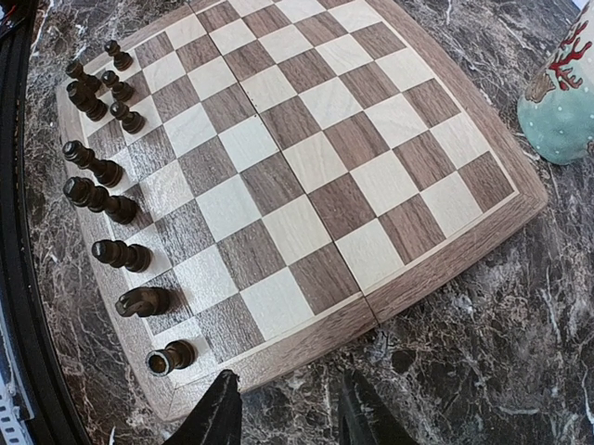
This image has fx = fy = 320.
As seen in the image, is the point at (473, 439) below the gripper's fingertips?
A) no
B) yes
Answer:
B) yes
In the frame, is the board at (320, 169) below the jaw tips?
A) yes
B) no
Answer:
B) no
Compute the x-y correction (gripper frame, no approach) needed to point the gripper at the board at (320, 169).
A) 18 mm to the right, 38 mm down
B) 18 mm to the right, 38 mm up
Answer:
B) 18 mm to the right, 38 mm up
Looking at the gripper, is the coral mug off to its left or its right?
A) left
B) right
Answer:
B) right
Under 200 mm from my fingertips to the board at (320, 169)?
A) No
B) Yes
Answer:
B) Yes
